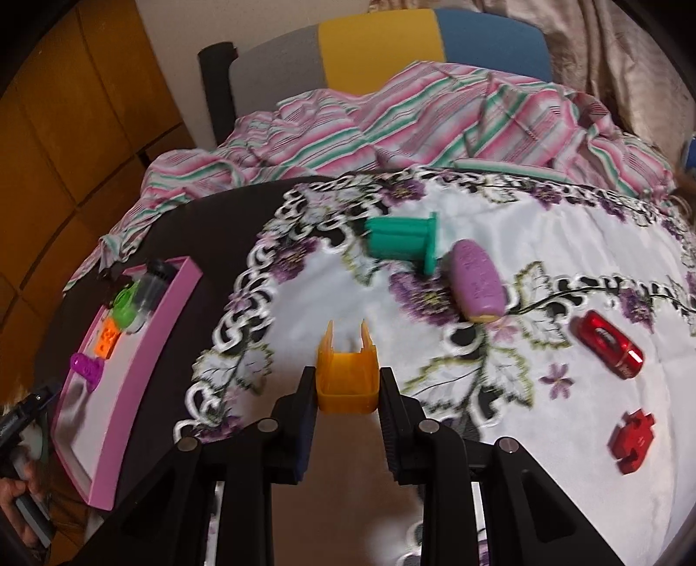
In camera coordinates, the floral cloth at <565, 243> has a depth of 21 centimetres.
distance from the tray at <143, 348> to the teal spool at <402, 240> is roughly 26 centimetres
Between the teal spool at <402, 240> and the striped pink sheet at <391, 126>, the more distant from the lens is the striped pink sheet.
The point at <186, 105> lies at roughly 93 centimetres from the camera.
